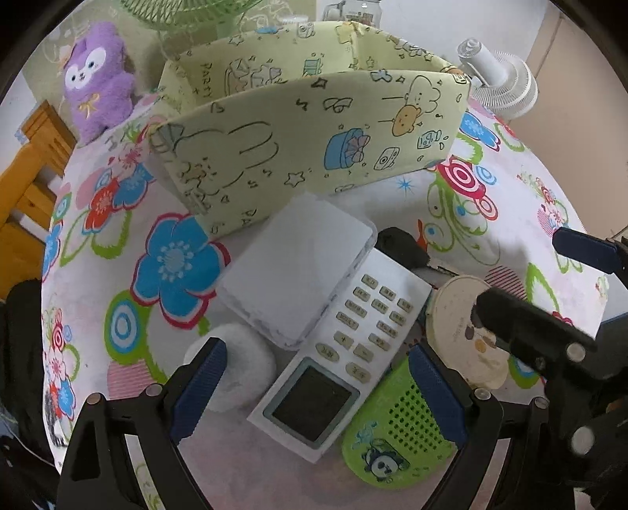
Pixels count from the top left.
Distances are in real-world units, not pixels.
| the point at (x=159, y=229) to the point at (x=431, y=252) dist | 0.211 metres. |
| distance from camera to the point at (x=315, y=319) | 0.120 metres. |
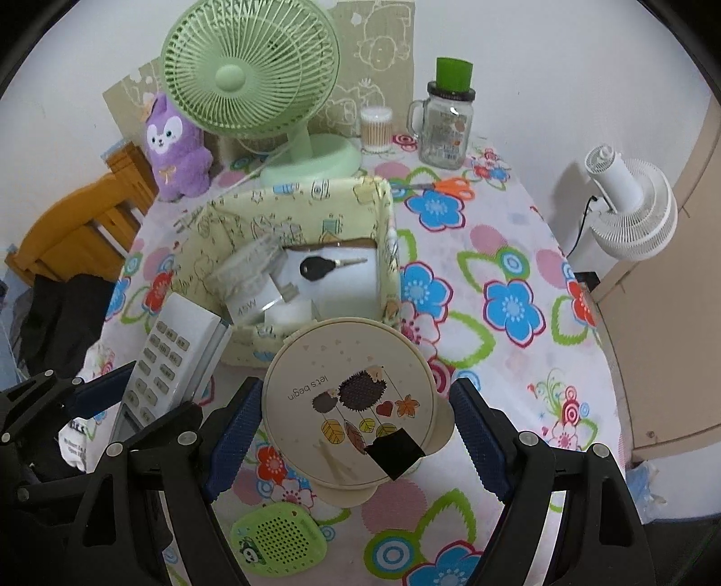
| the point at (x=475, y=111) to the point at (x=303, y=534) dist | 0.712 metres. |
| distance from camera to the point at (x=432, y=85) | 0.297 metres. |
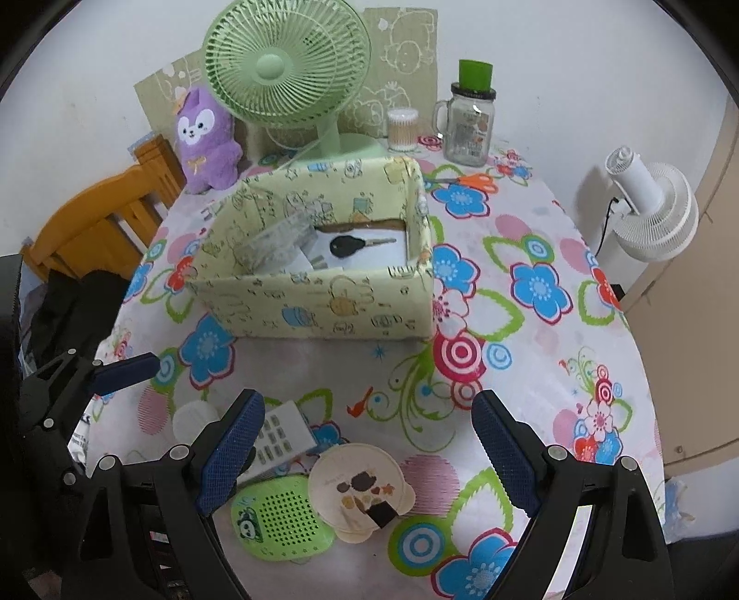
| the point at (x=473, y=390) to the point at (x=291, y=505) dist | 0.184 metres. |
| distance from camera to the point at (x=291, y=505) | 0.189 metres. |
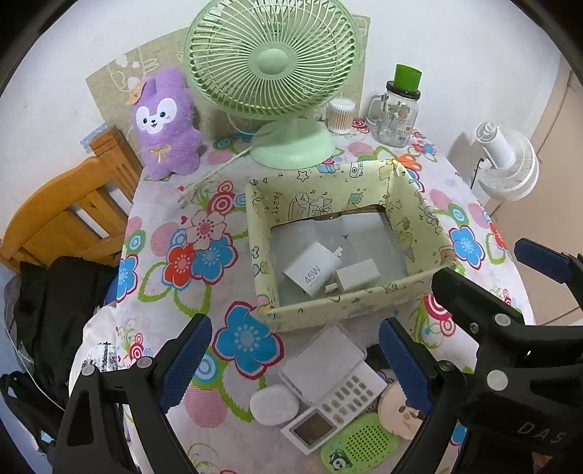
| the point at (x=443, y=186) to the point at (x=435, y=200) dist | 0.059 metres. |
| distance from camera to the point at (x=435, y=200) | 0.346 metres. |
